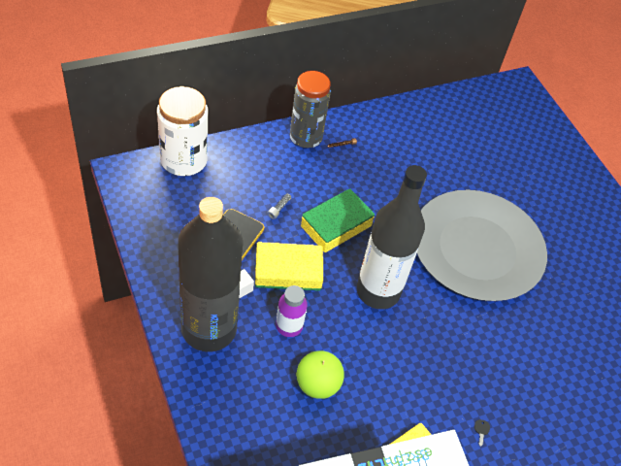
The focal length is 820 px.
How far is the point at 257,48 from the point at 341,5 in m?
0.603

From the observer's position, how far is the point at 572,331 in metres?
1.371

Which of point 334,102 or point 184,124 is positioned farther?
point 334,102

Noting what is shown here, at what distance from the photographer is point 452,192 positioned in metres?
1.500

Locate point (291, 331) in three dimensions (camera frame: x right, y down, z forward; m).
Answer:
(-0.030, 0.155, 1.293)

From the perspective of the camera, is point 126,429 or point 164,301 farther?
point 126,429

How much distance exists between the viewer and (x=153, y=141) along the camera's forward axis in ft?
5.365

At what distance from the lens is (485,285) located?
1396mm

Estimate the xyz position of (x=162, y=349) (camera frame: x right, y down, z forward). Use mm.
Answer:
(-229, 181, 1270)

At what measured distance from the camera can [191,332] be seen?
1.241 metres

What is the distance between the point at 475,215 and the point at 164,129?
57.5 cm

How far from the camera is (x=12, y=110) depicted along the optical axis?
236.0cm

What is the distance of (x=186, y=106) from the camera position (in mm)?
1381

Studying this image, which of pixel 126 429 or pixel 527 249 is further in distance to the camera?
pixel 126 429

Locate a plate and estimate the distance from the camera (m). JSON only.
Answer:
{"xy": [481, 246], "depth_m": 1.452}

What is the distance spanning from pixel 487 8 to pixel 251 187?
64.9 centimetres

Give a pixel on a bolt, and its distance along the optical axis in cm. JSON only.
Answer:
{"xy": [278, 207], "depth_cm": 144.2}

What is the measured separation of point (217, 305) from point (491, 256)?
529 mm

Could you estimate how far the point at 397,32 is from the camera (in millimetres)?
1657
